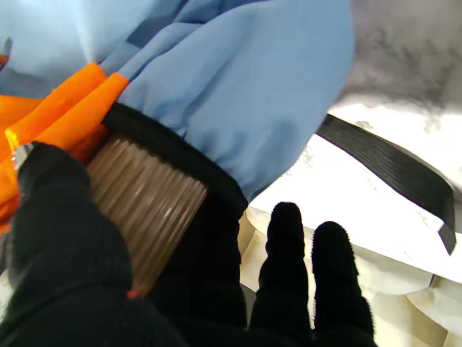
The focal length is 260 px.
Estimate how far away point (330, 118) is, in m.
0.200
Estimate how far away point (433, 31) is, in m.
0.116
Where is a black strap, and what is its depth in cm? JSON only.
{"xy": [393, 166], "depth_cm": 19.3}
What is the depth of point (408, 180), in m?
0.188
